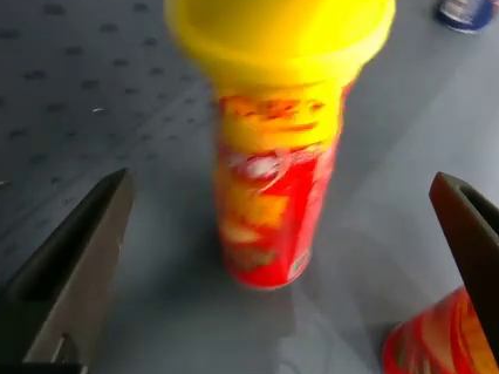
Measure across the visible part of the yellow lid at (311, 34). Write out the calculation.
Physical size ≈ 6.5 cm
Endpoints: (173, 34), (387, 34)
Apparent size = 387 - 173 = 214 px
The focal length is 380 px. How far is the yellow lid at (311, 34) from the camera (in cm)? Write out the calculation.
Depth = focal length × physical size / apparent size = 380 × 6.5 / 214 = 11.5 cm
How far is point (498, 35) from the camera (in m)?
0.426
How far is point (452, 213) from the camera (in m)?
0.112
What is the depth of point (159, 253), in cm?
29.3
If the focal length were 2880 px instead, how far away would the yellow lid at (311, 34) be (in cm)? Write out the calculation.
Depth = focal length × physical size / apparent size = 2880 × 6.5 / 214 = 87.5 cm
